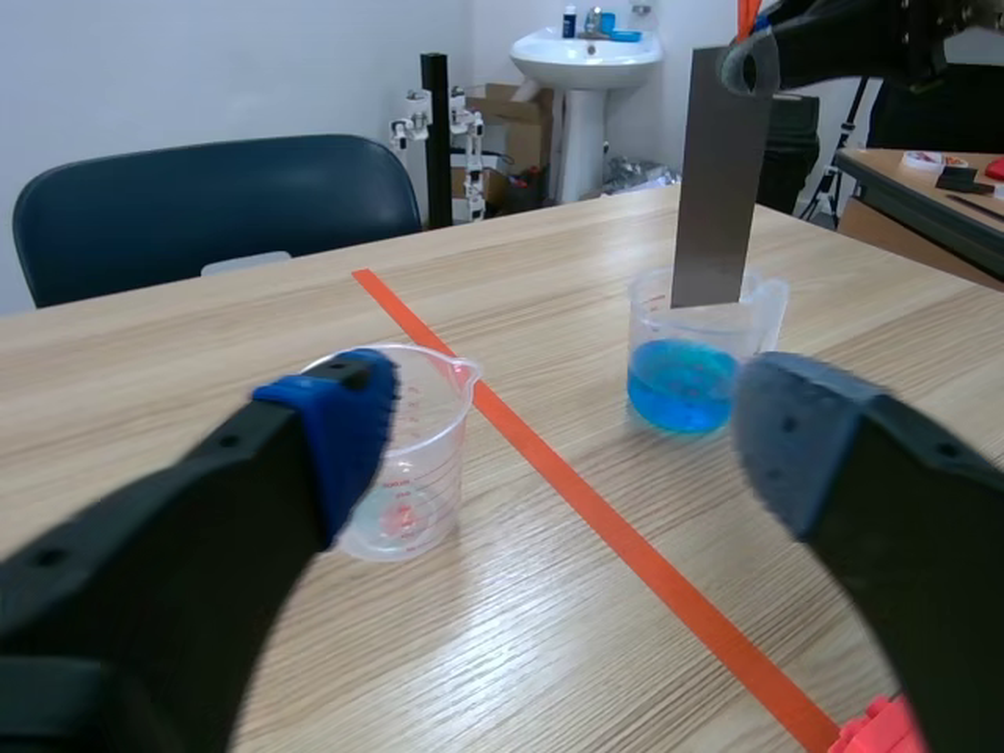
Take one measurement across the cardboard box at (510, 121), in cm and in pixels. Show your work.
True size ≈ 37.4 cm
Opposite edges: (510, 85), (510, 173)
Size in pixels = 173 − 85 = 88 px
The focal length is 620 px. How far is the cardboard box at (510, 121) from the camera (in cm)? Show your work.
Distance = focal length × true size / size in pixels = 620 × 37.4 / 88 = 263.5 cm
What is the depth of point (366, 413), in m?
0.11
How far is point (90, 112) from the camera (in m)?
1.56
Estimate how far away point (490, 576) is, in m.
0.32
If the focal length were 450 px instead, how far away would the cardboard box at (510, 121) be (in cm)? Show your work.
Distance = focal length × true size / size in pixels = 450 × 37.4 / 88 = 191.2 cm
